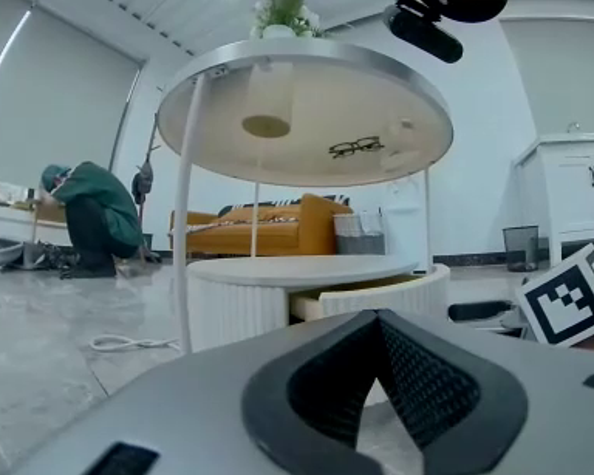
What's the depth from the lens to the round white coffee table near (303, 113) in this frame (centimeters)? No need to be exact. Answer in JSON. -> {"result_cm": 36}
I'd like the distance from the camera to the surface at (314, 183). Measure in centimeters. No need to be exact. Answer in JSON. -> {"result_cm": 77}
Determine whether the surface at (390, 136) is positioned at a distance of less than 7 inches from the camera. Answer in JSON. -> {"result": false}
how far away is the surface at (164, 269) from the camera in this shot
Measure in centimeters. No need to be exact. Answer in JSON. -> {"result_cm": 218}
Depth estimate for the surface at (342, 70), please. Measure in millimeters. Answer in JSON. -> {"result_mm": 216}
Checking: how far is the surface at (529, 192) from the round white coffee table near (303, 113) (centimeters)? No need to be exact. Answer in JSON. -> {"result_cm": 166}
